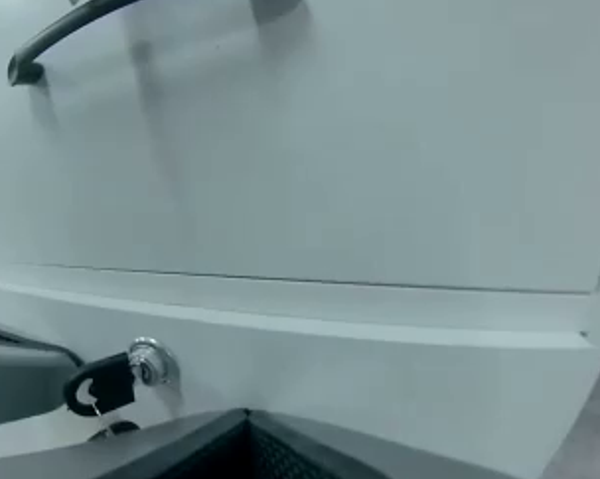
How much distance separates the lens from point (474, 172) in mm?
74

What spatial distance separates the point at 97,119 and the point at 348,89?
0.084 metres

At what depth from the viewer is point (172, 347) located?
10.6 centimetres

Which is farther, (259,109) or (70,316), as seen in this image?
(70,316)

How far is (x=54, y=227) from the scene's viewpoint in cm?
10.3

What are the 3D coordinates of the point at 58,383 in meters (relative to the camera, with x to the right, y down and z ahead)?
(-0.099, 0.059, 0.091)

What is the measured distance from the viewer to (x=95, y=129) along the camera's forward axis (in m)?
0.089

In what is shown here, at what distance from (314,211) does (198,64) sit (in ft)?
0.182

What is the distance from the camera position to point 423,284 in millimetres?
83

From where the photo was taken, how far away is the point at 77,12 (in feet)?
0.204

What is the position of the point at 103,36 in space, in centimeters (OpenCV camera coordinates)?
(-6.5, -7.3, 8.0)

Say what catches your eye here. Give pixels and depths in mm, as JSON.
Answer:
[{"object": "key", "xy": [115, 379], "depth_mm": 93}]

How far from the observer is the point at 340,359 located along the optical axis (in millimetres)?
99

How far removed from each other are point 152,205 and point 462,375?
12.2 centimetres

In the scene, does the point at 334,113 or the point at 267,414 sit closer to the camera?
the point at 334,113

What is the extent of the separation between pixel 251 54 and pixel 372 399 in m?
0.118

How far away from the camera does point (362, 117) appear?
0.076 metres
